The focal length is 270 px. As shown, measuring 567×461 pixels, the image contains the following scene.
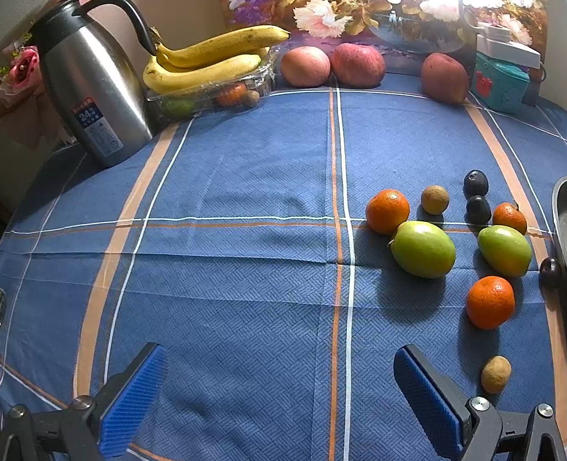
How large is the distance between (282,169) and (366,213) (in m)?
0.103

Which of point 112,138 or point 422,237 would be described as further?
point 112,138

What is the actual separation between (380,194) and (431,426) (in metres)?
0.168

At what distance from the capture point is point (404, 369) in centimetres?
9.3

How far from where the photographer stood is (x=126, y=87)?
0.965ft

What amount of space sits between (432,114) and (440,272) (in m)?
0.245

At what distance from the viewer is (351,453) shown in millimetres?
128

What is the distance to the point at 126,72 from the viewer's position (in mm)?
292

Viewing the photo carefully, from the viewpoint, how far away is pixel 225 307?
19.9 centimetres

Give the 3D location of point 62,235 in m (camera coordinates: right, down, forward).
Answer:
(-0.302, -0.005, 0.283)

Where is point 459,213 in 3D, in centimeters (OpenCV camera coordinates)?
(16.5, -2.1, 21.7)

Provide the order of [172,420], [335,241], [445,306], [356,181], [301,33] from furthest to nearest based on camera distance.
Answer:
[301,33]
[356,181]
[335,241]
[445,306]
[172,420]

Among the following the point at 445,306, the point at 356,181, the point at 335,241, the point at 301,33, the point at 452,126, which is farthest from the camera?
the point at 301,33

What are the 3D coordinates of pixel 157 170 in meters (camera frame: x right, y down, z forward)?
(-0.155, -0.079, 0.309)

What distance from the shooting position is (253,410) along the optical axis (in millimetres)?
153

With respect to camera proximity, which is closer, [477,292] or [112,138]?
[477,292]

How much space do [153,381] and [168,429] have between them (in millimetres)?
110

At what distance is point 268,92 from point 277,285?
0.961 feet

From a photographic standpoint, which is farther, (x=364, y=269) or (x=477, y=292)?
(x=364, y=269)

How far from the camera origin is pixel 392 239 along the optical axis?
198 mm

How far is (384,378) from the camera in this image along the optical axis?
0.504 ft

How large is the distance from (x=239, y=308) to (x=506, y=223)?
0.790ft

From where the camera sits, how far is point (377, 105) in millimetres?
321
